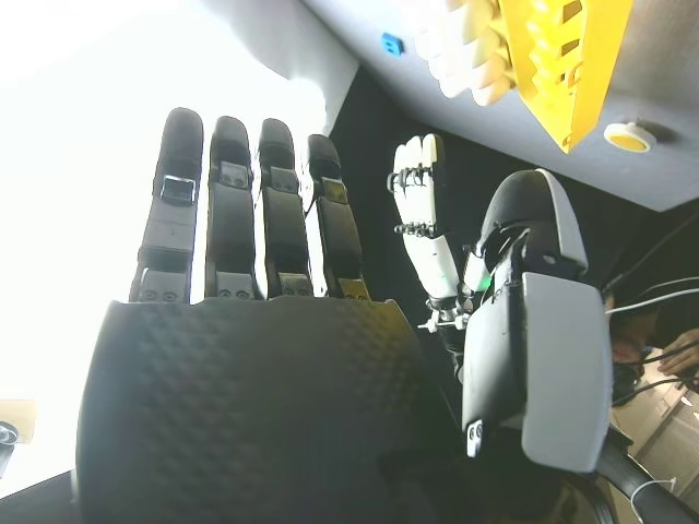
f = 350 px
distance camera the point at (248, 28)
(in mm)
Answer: 483 millimetres.
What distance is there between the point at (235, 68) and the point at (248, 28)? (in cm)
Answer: 5.7 centimetres.
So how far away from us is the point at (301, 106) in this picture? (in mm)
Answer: 626 millimetres.
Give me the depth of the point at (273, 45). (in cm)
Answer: 52.5 centimetres.
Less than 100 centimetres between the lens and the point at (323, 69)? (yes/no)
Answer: Yes.
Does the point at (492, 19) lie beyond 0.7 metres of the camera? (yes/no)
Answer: No.
